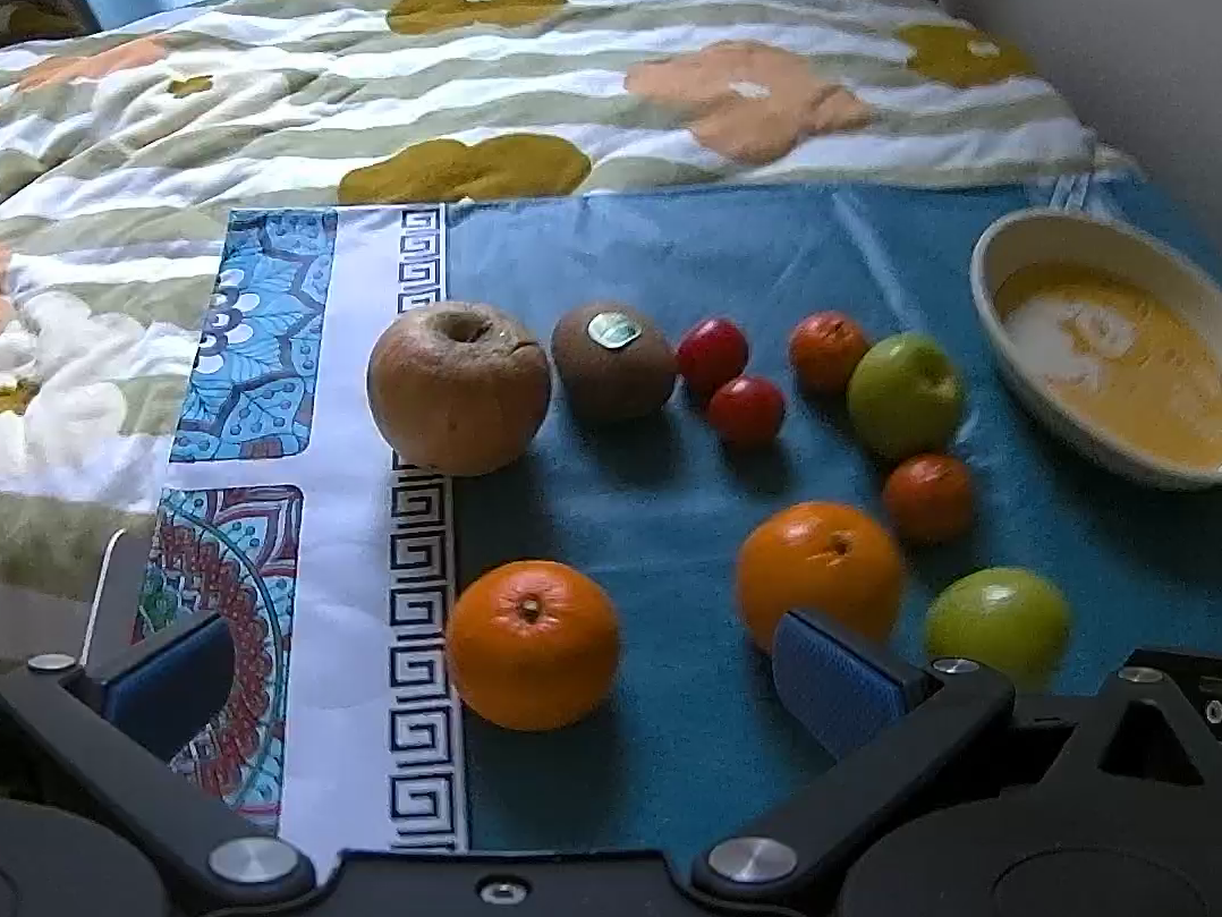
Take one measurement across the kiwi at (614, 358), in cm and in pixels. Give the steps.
Physical size: about 5.4 cm
Edge pixels: (594, 301), (635, 418)
Apparent size = sqrt((635 - 594)^2 + (418 - 301)^2) = 124 px
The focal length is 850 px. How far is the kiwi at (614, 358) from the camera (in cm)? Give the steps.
Depth = focal length * physical size / apparent size = 850 * 5.4 / 124 = 37.0 cm
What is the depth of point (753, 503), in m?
0.334
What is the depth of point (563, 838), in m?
0.251
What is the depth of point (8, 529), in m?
0.570
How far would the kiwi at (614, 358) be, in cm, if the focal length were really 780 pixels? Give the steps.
Depth = focal length * physical size / apparent size = 780 * 5.4 / 124 = 34.0 cm
